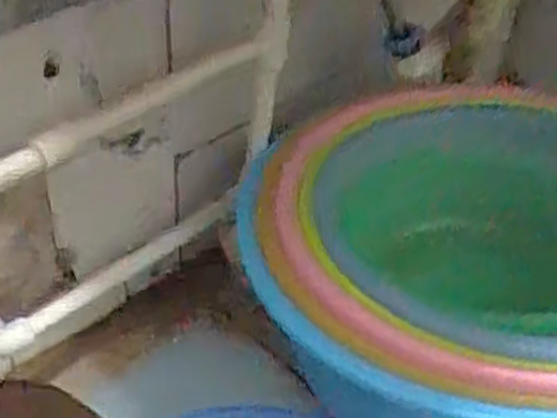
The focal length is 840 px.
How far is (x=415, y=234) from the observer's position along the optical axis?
91.7 centimetres

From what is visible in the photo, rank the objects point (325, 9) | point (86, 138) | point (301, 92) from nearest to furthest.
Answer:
1. point (86, 138)
2. point (325, 9)
3. point (301, 92)

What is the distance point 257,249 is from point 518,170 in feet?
1.026

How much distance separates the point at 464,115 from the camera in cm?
91.2

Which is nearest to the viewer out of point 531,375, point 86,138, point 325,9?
point 531,375

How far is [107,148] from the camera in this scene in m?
0.800

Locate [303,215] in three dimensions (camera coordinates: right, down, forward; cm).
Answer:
(2.3, 0.7, 82.9)

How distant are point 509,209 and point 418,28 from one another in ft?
0.721

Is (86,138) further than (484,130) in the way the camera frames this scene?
No

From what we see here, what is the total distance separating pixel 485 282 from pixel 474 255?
0.124 feet

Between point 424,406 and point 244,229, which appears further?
point 244,229

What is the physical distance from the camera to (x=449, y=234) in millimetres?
932

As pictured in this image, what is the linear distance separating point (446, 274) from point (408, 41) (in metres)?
0.257

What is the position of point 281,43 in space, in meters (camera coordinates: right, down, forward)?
(0.002, -0.154, 0.800)

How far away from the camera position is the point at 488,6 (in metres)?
0.915

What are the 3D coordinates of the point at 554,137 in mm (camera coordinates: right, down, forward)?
(292, -75, 943)

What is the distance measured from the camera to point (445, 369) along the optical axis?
2.081 feet

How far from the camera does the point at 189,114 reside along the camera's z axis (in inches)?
32.69

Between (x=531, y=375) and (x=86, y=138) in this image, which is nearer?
(x=531, y=375)

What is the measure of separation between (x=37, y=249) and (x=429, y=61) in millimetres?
460

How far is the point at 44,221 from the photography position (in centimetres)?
75.0

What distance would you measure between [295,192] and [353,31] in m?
0.174

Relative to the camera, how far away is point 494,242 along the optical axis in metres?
0.938
